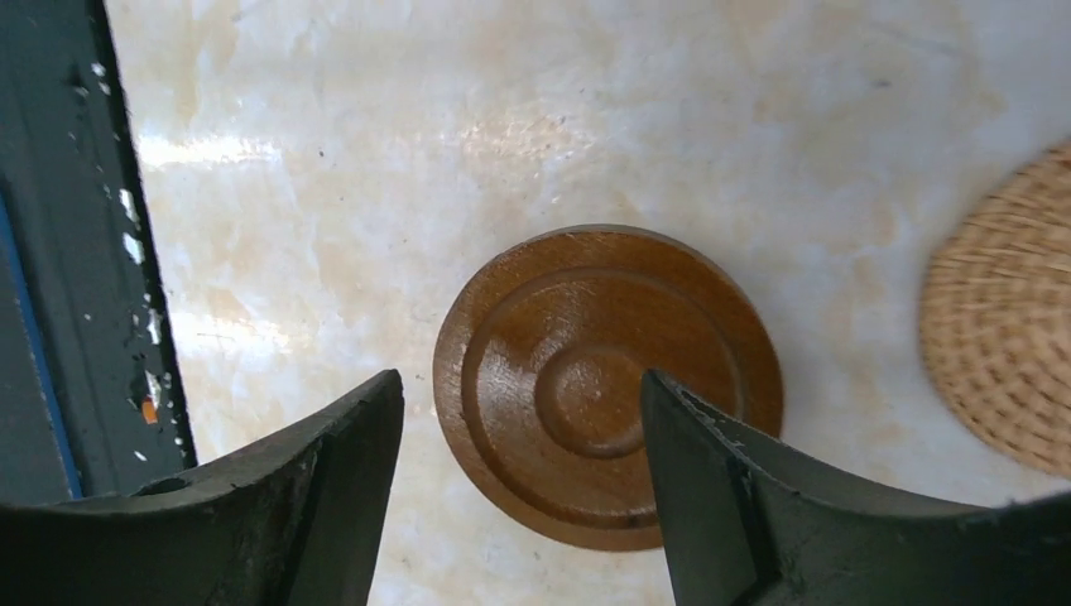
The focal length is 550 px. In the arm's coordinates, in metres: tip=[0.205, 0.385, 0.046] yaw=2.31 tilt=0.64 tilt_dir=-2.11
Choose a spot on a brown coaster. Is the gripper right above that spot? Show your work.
Brown coaster: at (600, 303)
Spot straight below the gripper: (540, 350)
Gap right in the image: about 0.019 m
Gap up in the image: about 0.016 m
Image right, in the arm's axes = (cos(yaw), sin(yaw)) = (cos(2.31), sin(2.31)) = (-0.674, 0.739)
Image up, in the arm's axes = (-sin(yaw), cos(yaw)) = (-0.739, -0.674)
Move = gap right * image right + gap up * image up = 0.019 * (-0.674, 0.739) + 0.016 * (-0.739, -0.674) = (-0.025, 0.003) m
New position = tip + move = (0.205, 0.385) + (-0.025, 0.003) = (0.180, 0.388) m
Distance to move = sqrt((-0.025)^2 + 0.003^2) = 0.025 m
Lined up (within 0.02 m)? 0.025 >= 0.02, so no
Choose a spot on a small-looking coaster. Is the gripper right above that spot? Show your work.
Small-looking coaster: at (994, 327)
Spot straight below the gripper: (540, 350)
Gap right in the image: about 0.124 m
Gap up in the image: about 0.017 m
Image right, in the arm's axes = (cos(yaw), sin(yaw)) = (cos(2.31), sin(2.31)) = (-0.674, 0.739)
Image up, in the arm's axes = (-sin(yaw), cos(yaw)) = (-0.739, -0.674)
Move = gap right * image right + gap up * image up = 0.124 * (-0.674, 0.739) + 0.017 * (-0.739, -0.674) = (-0.096, 0.080) m
New position = tip + move = (0.205, 0.385) + (-0.096, 0.080) = (0.109, 0.465) m
Distance to move = sqrt((-0.096)^2 + 0.080^2) = 0.125 m
Lined up (within 0.02 m)? 0.125 >= 0.02, so no
